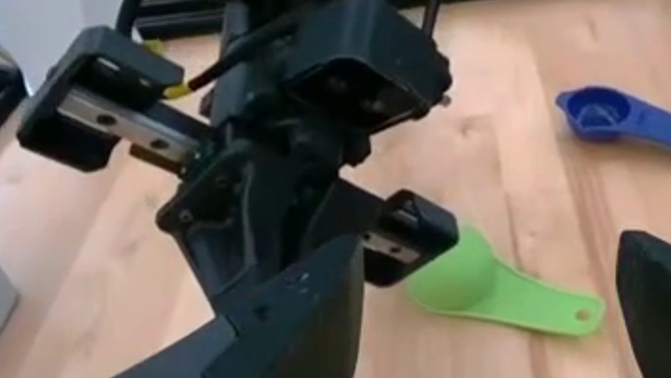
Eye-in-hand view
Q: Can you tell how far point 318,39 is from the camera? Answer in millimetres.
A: 239 mm
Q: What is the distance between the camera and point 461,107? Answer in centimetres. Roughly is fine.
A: 53 cm
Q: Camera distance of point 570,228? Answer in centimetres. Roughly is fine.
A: 41 cm
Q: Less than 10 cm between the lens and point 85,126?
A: no
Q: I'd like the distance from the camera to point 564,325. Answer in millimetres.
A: 351 mm
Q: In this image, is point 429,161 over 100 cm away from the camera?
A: no
